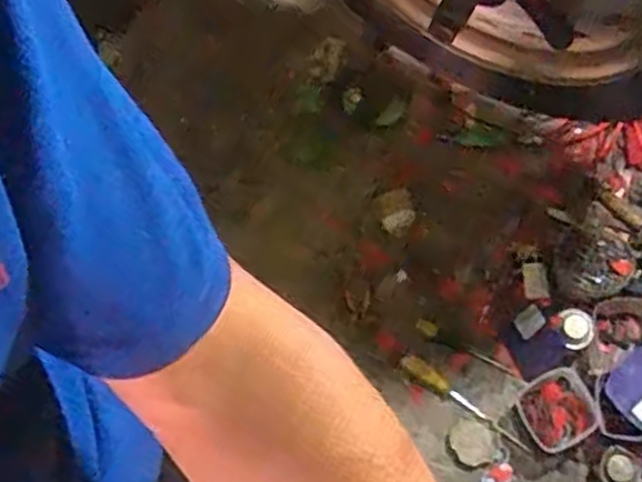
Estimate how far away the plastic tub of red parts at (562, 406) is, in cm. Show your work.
Endpoints: (536, 378), (578, 446)
Physical size ~ 13.5 cm
Size in the image = sqrt((578 - 536)**2 + (446 - 378)**2) = 80 px
Focal length ~ 760 px
Depth = focal length * physical size / size in the image = 760 * 13.5 / 80 = 128.2 cm
